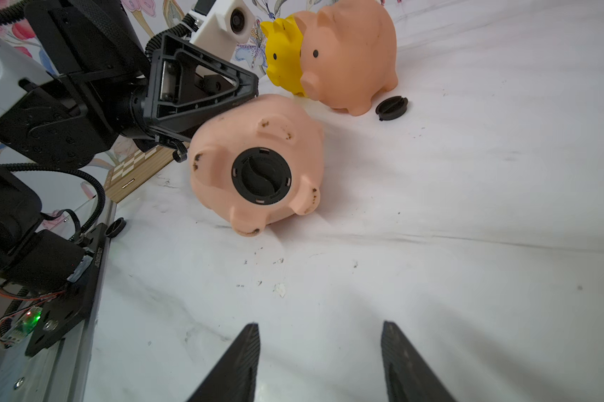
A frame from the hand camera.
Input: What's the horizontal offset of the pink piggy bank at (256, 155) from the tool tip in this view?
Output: 4 cm to the left
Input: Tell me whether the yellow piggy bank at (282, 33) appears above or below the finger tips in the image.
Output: above
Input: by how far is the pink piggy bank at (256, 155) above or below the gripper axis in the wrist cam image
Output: 4 cm up
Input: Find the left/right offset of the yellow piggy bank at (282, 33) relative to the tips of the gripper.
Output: 5 cm to the left
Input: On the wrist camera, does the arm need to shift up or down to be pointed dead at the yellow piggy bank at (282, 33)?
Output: up
